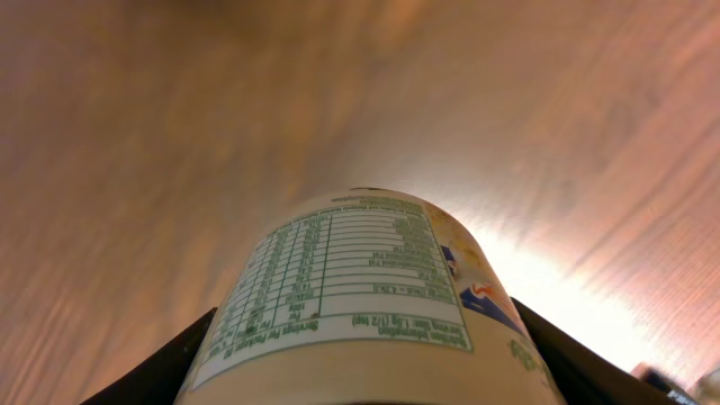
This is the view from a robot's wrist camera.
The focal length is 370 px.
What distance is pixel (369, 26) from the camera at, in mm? Roughly 211 millimeters.
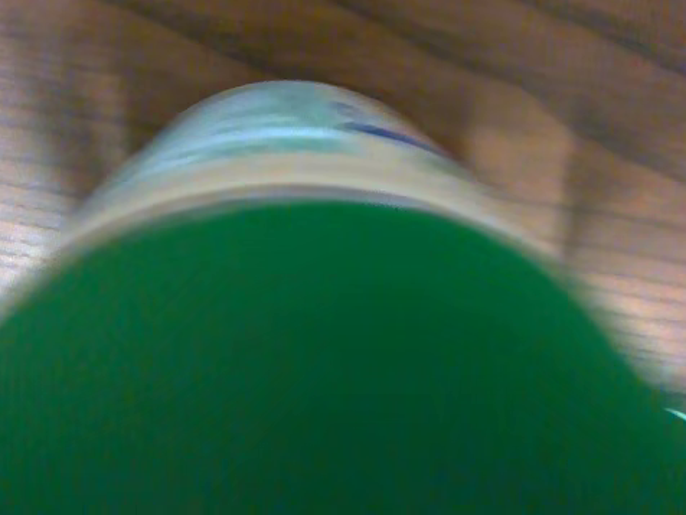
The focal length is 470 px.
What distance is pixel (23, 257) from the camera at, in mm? Roughly 97 millimeters.
